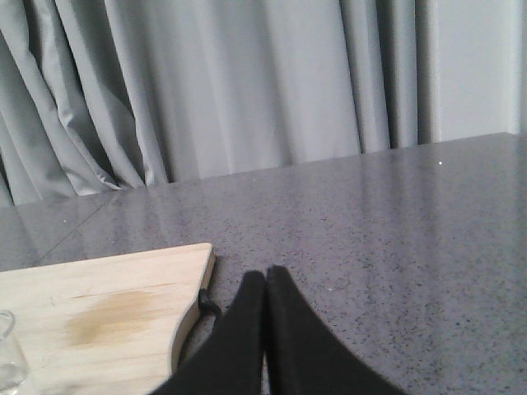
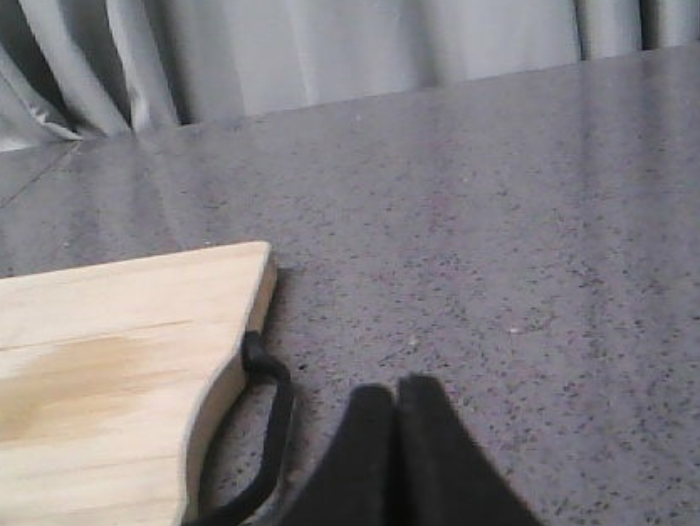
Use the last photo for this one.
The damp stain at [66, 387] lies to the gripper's left.
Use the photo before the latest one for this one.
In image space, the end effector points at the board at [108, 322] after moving down.
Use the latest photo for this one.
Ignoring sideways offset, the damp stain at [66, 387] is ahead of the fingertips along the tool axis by 16 centimetres.
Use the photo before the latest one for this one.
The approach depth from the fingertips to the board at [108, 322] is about 14 centimetres.
